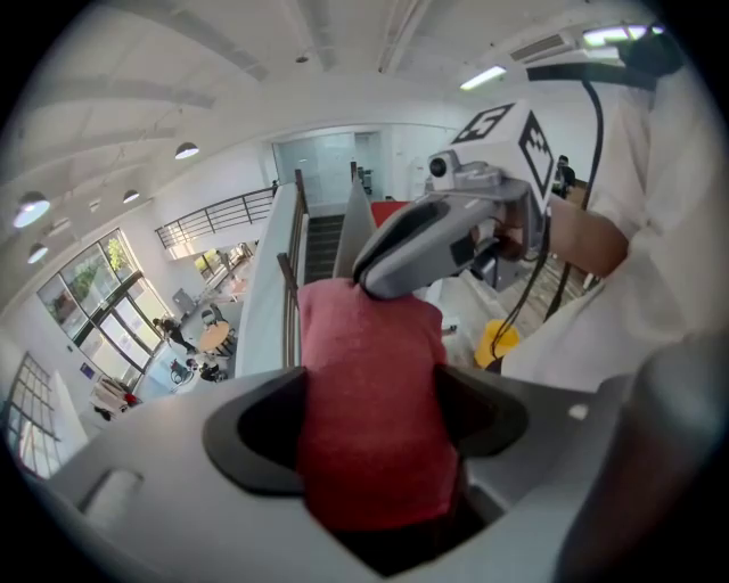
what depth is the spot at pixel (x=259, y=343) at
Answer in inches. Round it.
69
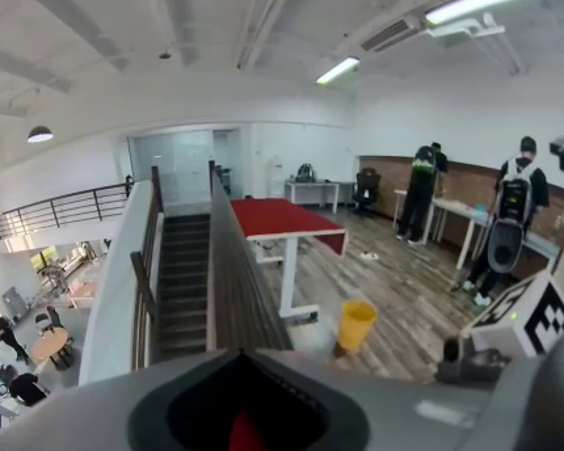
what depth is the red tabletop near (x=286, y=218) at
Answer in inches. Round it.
49
